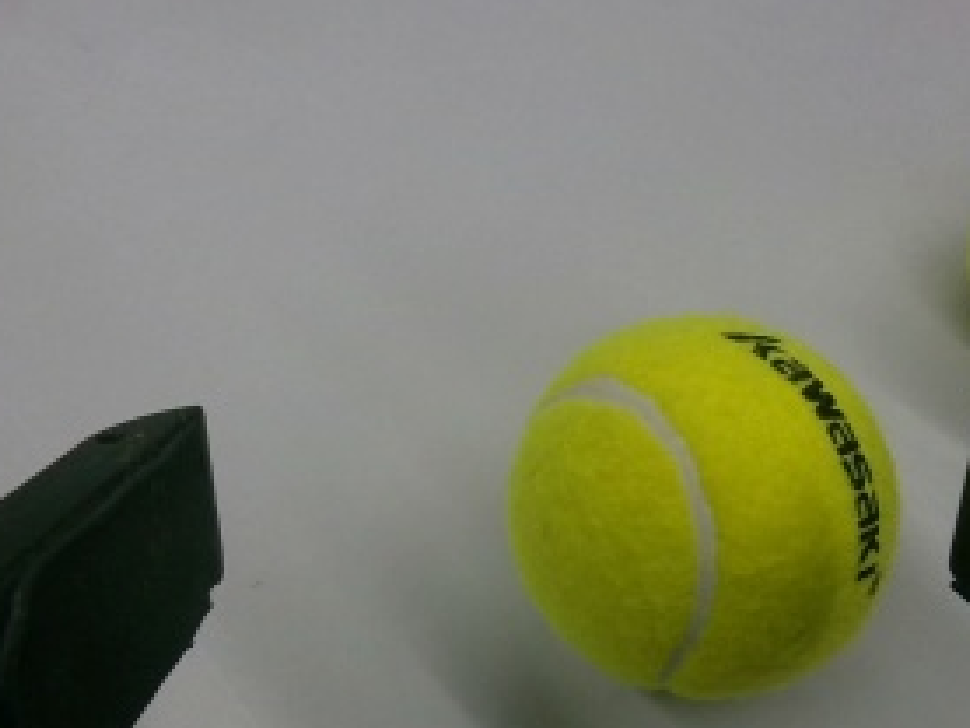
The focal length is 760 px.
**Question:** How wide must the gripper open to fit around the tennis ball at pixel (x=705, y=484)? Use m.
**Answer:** 0.059 meters, roughly.

